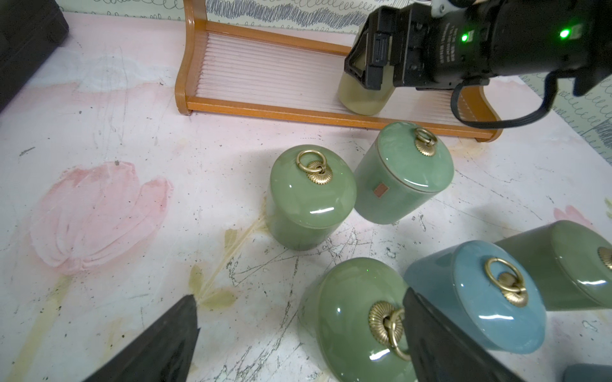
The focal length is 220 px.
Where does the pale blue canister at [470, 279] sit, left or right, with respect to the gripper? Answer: Right
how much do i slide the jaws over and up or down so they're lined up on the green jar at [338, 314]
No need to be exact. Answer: Right by 2 centimeters, down by 4 centimeters
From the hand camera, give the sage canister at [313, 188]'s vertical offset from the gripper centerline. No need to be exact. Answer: Up by 1 centimeter
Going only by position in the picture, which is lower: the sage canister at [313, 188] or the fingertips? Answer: The fingertips
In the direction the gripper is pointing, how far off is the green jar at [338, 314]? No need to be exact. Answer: About 2 centimeters
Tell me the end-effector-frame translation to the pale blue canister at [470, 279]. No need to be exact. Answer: Right by 13 centimeters, down by 4 centimeters, forward by 5 centimeters
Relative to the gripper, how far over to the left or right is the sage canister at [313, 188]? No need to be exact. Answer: Right by 1 centimeter
